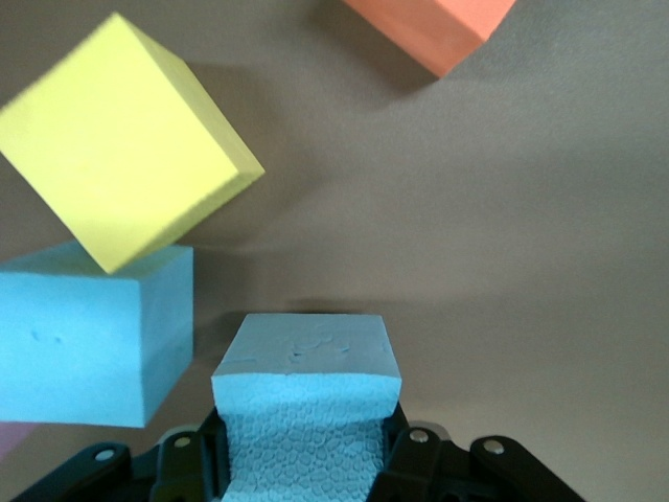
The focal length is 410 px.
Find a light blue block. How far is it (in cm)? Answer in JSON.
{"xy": [307, 384], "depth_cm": 12.3}
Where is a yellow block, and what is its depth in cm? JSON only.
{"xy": [117, 136], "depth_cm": 13.1}
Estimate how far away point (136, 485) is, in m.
0.103
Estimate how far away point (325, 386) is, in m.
0.123
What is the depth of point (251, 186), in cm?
19.1
